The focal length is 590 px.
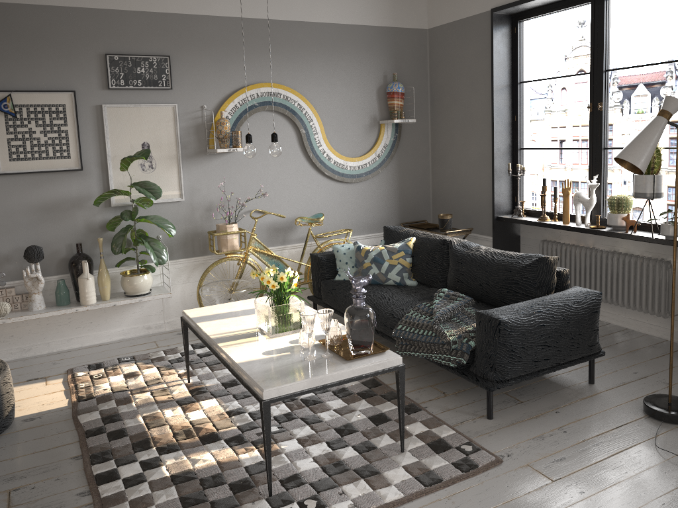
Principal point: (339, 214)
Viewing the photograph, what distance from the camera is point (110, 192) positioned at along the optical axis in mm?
4471

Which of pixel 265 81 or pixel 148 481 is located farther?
pixel 265 81

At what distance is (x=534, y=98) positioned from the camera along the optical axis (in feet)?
146

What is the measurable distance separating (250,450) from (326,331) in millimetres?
738

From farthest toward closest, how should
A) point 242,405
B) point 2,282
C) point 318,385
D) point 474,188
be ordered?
1. point 474,188
2. point 2,282
3. point 242,405
4. point 318,385

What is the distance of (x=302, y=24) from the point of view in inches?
209

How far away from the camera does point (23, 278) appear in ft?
14.0

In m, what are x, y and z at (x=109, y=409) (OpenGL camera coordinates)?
(-1.35, -1.16, -3.45)

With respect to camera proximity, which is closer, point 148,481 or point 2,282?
point 148,481

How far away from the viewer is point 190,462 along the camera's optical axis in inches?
112

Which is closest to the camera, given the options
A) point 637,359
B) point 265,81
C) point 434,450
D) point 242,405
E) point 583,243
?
point 434,450

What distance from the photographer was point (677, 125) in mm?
2976

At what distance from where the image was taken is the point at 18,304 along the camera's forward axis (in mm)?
4332

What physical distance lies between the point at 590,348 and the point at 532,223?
1689 millimetres

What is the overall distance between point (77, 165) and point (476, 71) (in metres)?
3.52

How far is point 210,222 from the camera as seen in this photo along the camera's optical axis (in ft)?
16.6

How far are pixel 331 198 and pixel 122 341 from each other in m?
2.23

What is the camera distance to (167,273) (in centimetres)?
494

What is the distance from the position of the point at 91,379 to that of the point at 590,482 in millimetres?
3088

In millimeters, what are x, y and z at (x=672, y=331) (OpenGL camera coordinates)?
(1772, -623, -3114)

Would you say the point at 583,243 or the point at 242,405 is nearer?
the point at 242,405

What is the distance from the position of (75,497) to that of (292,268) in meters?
3.04

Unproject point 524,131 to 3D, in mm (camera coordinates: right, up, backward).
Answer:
(1712, 760, -5419)
